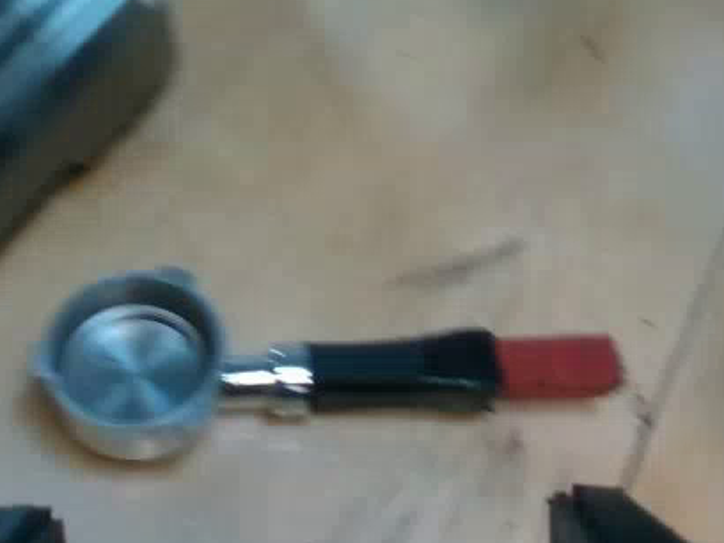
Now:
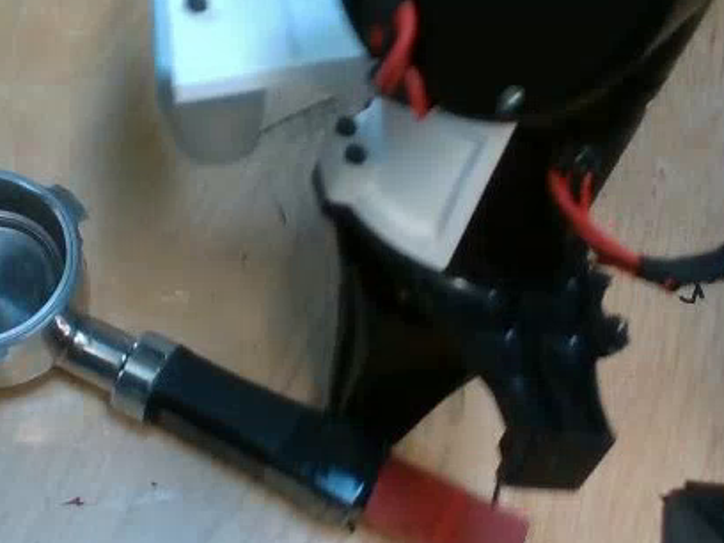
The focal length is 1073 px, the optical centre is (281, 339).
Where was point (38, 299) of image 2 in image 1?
[182, 394]
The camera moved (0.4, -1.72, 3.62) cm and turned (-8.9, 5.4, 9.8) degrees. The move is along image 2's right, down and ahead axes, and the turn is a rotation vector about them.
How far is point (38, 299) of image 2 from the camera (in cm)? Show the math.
In image 1: (182, 394)
Lens distortion: small
Without the rotation = (182, 394) rotated by (8.9, -5.4, -9.8) degrees = (75, 252)
Parallax in y = 252 - 299 = -47 px
Pixels from centre = 252 - 339 = -87 px
Depth = (focal length × move down - pixels from centre × move ahead) / parallax = (1073 × (-1.72) - (-87) × 3.62) / (-47) = (-1845.56 - (-314.94)) / (-47) = -1530.62 / (-47) = 32.6 cm
